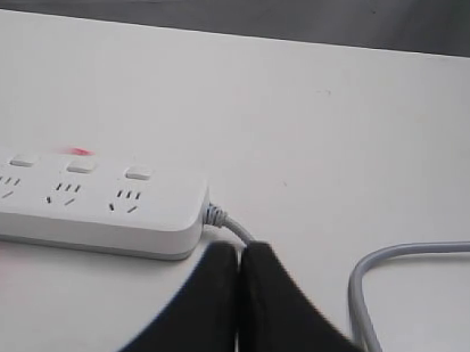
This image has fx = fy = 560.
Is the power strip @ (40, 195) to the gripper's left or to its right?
left

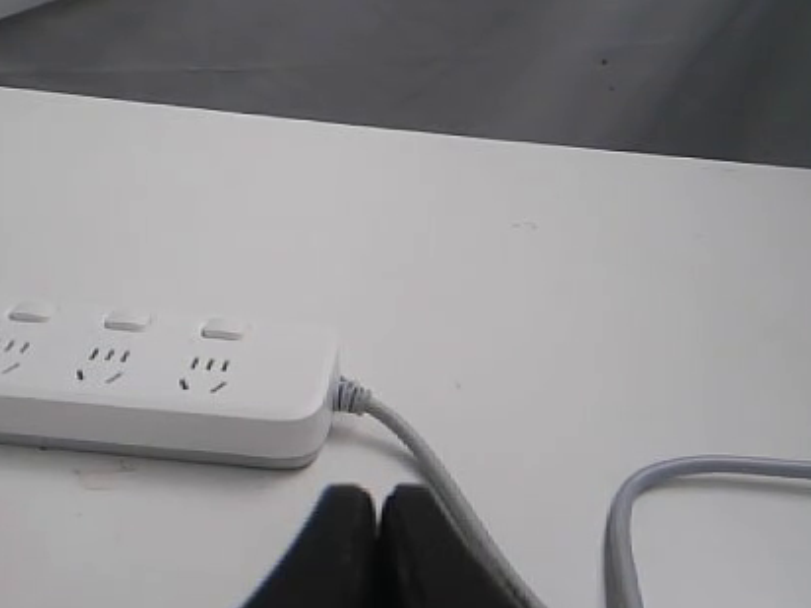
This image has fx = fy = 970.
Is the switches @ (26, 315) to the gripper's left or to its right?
left

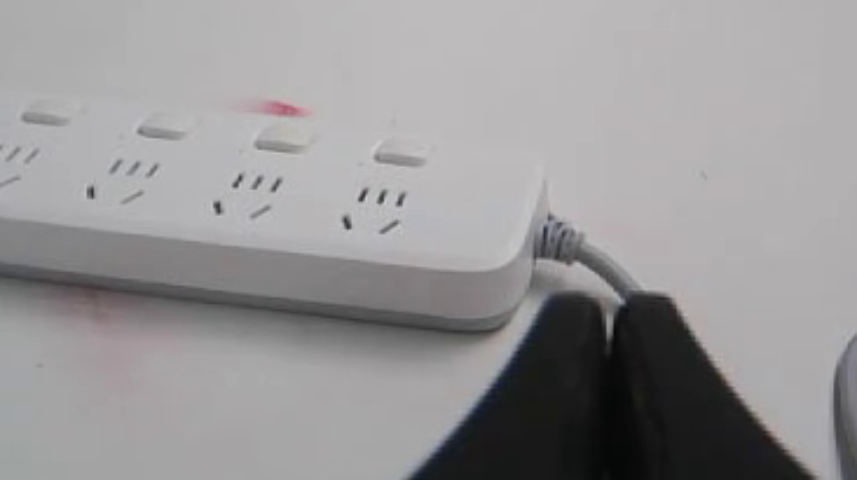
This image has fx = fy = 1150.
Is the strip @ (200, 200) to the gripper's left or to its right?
left

